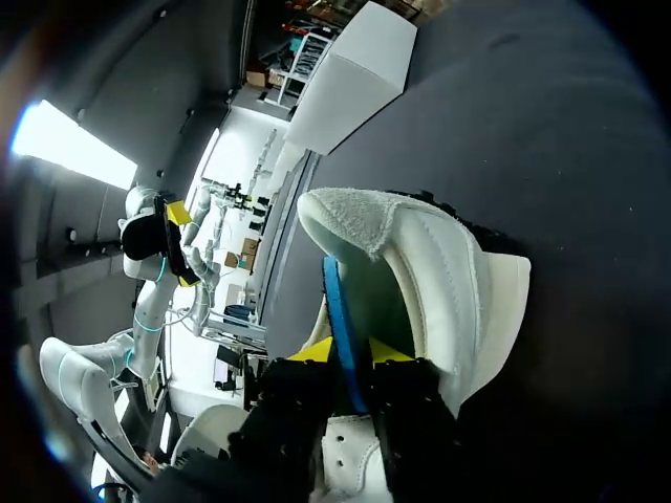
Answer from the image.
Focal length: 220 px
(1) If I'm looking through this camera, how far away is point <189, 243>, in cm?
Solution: approx. 110.4 cm
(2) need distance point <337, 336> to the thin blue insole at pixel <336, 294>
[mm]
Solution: approx. 20 mm
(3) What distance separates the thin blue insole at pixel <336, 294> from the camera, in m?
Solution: approx. 0.099 m
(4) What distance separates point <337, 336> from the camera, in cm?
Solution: approx. 9.8 cm
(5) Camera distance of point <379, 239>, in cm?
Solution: approx. 8.6 cm
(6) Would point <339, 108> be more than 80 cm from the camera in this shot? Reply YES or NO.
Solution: NO
